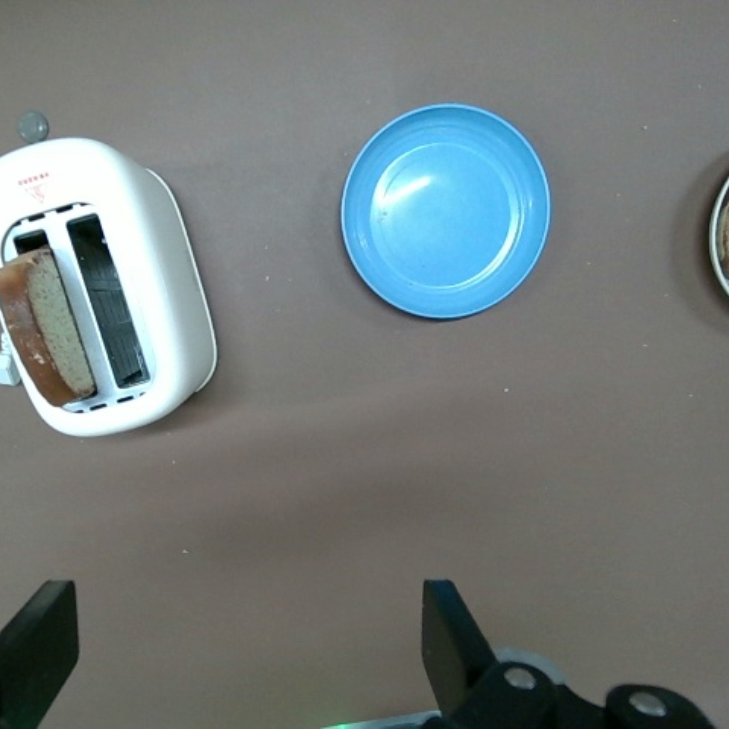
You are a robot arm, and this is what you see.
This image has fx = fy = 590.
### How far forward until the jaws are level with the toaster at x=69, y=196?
0.274 m

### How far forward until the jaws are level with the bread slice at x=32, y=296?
0.221 m

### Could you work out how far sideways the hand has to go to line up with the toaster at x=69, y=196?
0.149 m left

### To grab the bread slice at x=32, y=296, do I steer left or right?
left

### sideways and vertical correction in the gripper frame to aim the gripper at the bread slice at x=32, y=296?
0.155 m left; 0.091 m up

